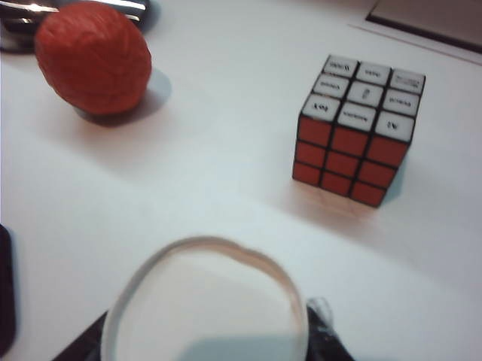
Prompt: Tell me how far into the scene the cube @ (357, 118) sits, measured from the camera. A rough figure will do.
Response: 18 centimeters, roughly.

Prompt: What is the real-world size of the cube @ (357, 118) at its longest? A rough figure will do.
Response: It's about 8 centimeters long.

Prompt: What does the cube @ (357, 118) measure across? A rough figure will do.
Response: 6 centimeters or so.

